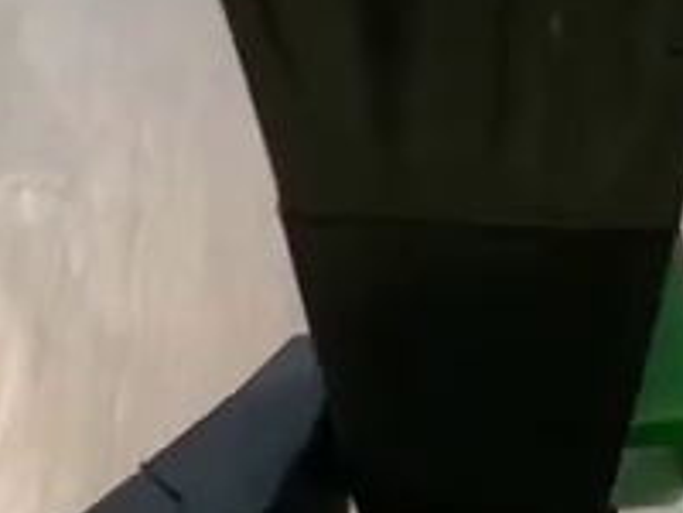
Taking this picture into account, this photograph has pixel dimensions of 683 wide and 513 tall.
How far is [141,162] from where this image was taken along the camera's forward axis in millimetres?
350

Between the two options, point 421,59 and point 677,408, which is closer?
point 421,59

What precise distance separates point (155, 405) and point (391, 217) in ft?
0.815

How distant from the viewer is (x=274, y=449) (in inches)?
3.16

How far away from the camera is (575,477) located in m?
0.082

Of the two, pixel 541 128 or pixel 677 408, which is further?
pixel 677 408

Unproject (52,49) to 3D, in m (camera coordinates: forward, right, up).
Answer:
(0.364, -0.095, 0.068)

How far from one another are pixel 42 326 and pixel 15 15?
116 mm

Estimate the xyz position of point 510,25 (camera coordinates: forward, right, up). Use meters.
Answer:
(0.062, 0.010, 0.013)

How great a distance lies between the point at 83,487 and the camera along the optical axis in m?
0.293

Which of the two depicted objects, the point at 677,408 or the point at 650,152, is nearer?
the point at 650,152

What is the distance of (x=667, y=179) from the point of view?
67mm

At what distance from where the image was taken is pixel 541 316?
0.242ft

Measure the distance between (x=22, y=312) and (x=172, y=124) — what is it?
83 millimetres

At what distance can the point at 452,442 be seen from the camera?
0.081 m

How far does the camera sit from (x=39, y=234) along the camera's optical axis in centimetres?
32.8
